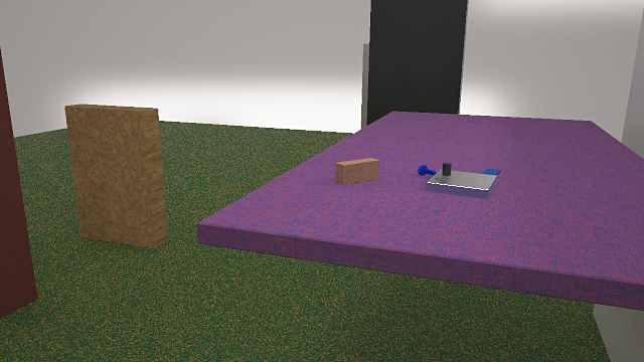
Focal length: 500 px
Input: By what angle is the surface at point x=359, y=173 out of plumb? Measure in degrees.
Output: 0
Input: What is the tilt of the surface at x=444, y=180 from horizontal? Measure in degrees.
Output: 3
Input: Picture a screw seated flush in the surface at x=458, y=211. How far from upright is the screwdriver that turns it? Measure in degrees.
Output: 0
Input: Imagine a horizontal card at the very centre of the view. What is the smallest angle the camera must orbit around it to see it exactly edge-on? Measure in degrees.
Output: 15
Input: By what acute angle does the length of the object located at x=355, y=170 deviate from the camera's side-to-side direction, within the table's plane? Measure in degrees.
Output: 34
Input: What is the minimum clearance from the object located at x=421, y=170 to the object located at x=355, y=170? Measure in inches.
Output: 3.0
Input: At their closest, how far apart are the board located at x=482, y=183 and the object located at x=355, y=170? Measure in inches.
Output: 3.6
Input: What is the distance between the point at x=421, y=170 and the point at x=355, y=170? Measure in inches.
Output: 5.1
